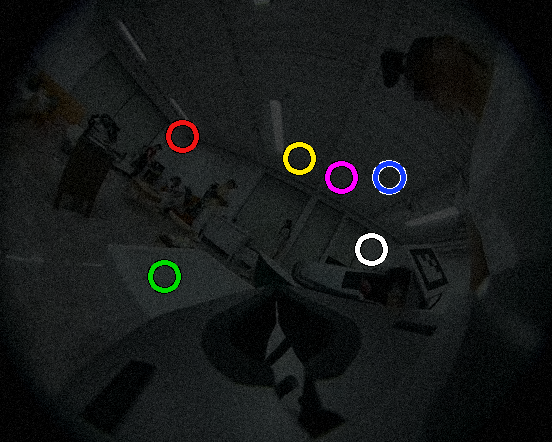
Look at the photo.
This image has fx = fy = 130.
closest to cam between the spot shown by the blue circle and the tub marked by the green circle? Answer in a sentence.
The closer one is the tub marked by the green circle.
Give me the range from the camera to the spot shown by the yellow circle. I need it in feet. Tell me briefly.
Roughly 9.7 feet.
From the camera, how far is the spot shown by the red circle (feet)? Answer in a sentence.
The depth is 13.2 feet.
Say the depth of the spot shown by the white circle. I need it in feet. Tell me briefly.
Maybe 9.9 feet.
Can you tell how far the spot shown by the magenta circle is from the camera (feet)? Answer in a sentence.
That's 8.8 feet.
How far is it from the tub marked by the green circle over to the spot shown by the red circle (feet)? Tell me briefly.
About 19.8 feet, straight-line.
